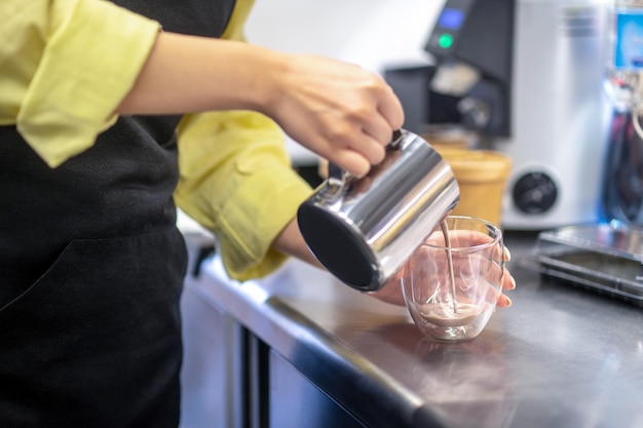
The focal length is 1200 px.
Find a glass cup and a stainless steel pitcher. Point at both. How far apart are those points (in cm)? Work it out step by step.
Glass cup: pixel (455, 278), depth ≈ 96.7 cm
Stainless steel pitcher: pixel (379, 211), depth ≈ 83.8 cm
Difference in the image plane ≈ 8.6 cm
Depth difference = 96.7 - 83.8 = 12.9 cm
Straight-line distance = sqrt(difference in the image plane^2 + depth difference^2) = sqrt(8.6^2 + 12.9^2) = 15.5 cm
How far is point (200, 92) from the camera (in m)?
0.812
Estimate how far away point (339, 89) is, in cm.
80.6
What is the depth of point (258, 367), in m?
1.176
